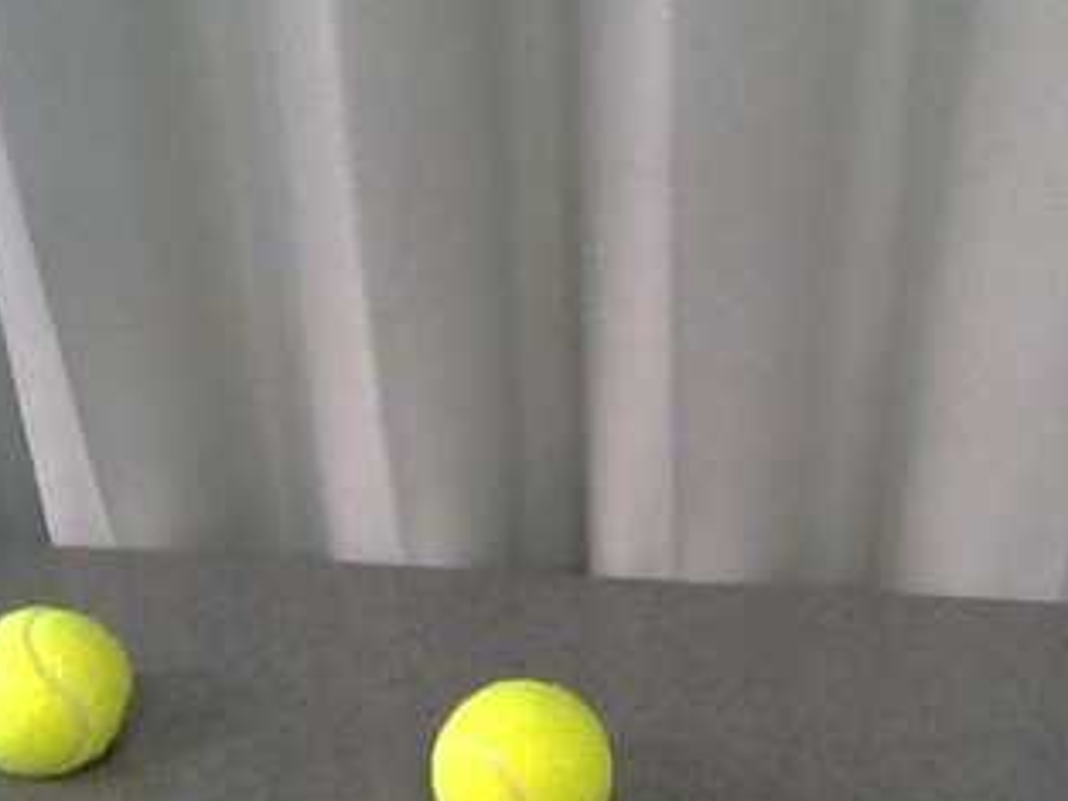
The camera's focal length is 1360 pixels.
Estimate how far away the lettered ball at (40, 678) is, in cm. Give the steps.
True size: about 6.7 cm
Opposite edges: (40, 608), (40, 775)
Size in pixels = 775 - 608 = 167 px
Depth = focal length * true size / size in pixels = 1360 * 6.7 / 167 = 54.6 cm
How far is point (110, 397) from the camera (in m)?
0.69
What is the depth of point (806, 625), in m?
0.68
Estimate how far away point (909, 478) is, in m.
0.69
